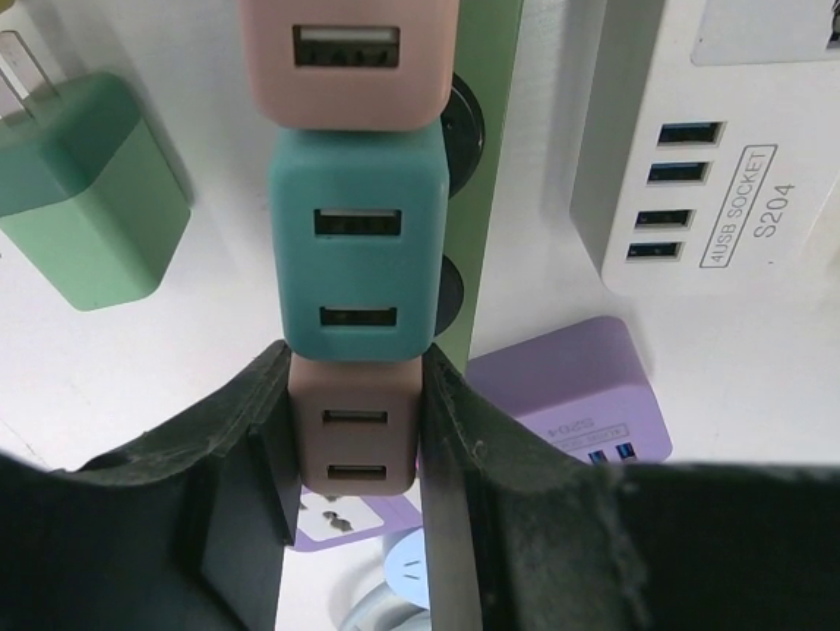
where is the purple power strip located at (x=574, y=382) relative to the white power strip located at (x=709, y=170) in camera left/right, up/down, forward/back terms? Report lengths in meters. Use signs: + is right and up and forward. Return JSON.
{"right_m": -0.010, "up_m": -0.055, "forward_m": 0.055}

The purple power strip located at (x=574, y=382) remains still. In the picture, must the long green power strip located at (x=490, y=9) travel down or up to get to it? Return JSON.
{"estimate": "down"}

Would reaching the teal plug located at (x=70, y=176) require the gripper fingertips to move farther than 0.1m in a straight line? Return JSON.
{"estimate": false}

